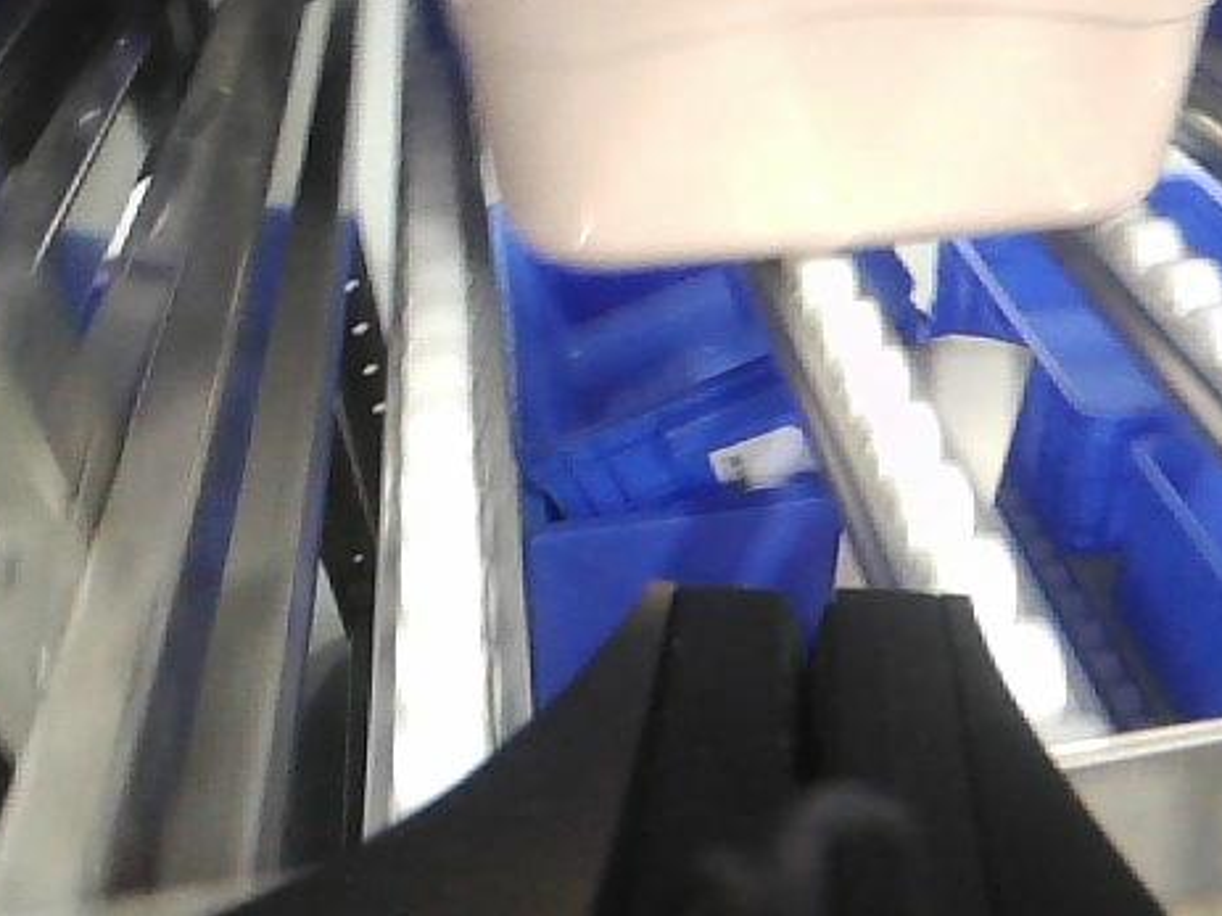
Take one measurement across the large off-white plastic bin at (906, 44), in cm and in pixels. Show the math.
Physical size ~ 26.1 cm
Endpoints: (468, 44), (1194, 44)
Apparent size = 1194 - 468 = 726 px
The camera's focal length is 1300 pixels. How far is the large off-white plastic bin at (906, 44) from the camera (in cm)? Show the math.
Depth = focal length * physical size / apparent size = 1300 * 26.1 / 726 = 46.7 cm
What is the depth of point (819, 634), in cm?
10.7
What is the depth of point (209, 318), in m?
0.447
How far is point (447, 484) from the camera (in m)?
0.400
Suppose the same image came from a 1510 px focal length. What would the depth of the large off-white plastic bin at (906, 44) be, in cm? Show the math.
Depth = focal length * physical size / apparent size = 1510 * 26.1 / 726 = 54.3 cm
